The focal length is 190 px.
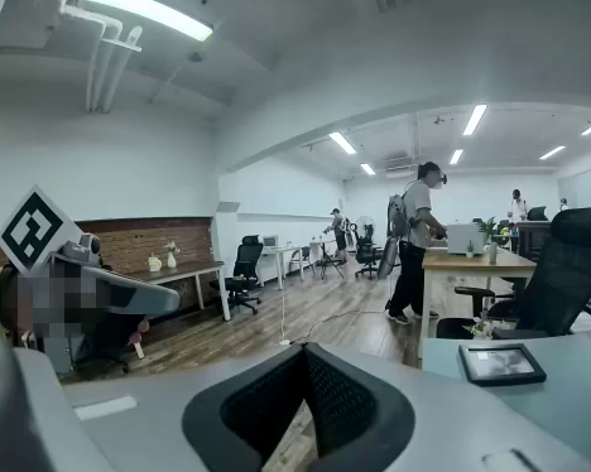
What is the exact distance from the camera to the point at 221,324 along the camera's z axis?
2.083 metres

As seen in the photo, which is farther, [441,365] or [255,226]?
[255,226]

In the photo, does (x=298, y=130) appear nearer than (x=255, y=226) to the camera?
Yes

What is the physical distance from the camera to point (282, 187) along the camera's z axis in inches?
159.45

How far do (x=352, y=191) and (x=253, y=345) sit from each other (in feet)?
18.161

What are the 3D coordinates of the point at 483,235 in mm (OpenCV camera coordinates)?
(1326, -30, 1002)

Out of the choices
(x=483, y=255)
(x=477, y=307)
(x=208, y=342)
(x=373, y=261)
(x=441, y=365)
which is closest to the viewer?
(x=441, y=365)

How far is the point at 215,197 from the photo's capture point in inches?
113.87

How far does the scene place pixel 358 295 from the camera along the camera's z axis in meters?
2.642

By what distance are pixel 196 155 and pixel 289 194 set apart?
2116 mm

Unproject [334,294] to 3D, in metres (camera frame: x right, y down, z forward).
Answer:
(0.594, 0.910, 2.815)

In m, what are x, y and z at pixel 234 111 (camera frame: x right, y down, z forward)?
(-0.959, -1.934, 2.647)

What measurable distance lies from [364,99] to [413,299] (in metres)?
2.057

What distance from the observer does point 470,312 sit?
152.9cm

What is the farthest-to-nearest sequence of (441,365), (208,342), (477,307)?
(208,342)
(477,307)
(441,365)

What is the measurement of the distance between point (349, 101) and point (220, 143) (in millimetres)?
2116

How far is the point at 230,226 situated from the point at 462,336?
3.160 m

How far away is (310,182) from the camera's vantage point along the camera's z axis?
4850 mm

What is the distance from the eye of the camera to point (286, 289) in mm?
3324

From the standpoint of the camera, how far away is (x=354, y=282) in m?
3.366

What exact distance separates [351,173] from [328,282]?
3988 mm

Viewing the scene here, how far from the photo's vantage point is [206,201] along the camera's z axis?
2789 millimetres
